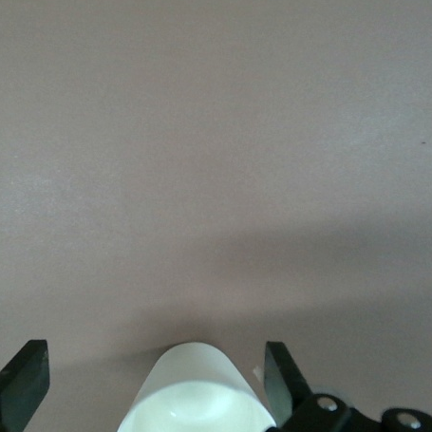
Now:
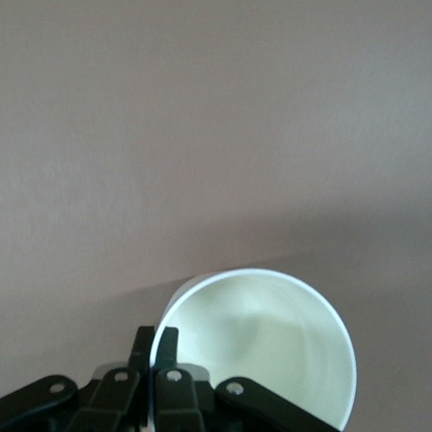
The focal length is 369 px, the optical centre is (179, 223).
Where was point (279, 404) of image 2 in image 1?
on the gripper
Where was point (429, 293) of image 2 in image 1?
[387, 330]
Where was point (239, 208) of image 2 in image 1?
[219, 247]
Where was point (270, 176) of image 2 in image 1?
[247, 219]
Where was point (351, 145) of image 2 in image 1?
[321, 195]
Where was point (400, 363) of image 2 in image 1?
[359, 391]
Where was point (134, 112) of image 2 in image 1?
[128, 158]
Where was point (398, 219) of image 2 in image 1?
[361, 262]
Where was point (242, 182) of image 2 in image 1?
[222, 224]
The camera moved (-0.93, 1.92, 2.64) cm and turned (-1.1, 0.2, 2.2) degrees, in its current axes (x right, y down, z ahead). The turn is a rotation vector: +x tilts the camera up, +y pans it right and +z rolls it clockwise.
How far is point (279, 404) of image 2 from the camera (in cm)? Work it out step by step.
Match in image 1: it moves with the camera, so can't triangulate
Depth by eye ≈ 10.3 cm
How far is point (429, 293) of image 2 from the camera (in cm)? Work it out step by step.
Match in image 1: (387, 330)
Lens distortion: small
Corrected for the turn = (387, 330) rotated by (1.1, -0.2, -2.2) degrees = (388, 314)
Parallax in x = 388 - 429 = -41 px
Pixels from centre = 388 - 179 = 209 px
Depth = (focal length × move right - pixels from centre × move ahead) / parallax = (369 × (-0.93) - 209 × 2.64) / (-41) = (-343.17 - 551.76) / (-41) = -894.93 / (-41) = 21.8 cm
